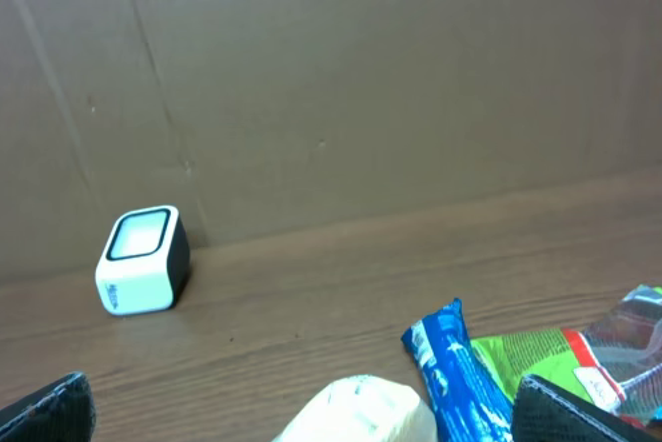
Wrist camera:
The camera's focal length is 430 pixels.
1. If I'm looking through this camera, how far away is the green packet near (643, 365)? Answer in a sentence.
That's 24.1 centimetres.
2. tcp to the shiny blue plastic packet near (471, 406) along the approach axis, how far
Tell me briefly.
Close to 12.3 centimetres.
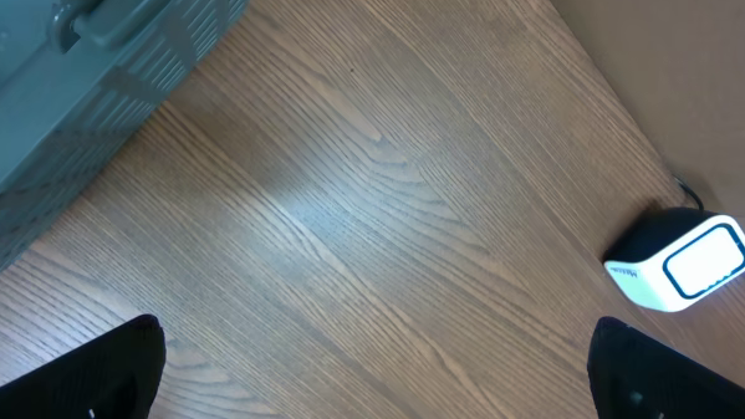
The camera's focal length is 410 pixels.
3. If I'm looking through this camera, how far away is the grey bin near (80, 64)? Answer in a sentence.
That's 11.4 centimetres.
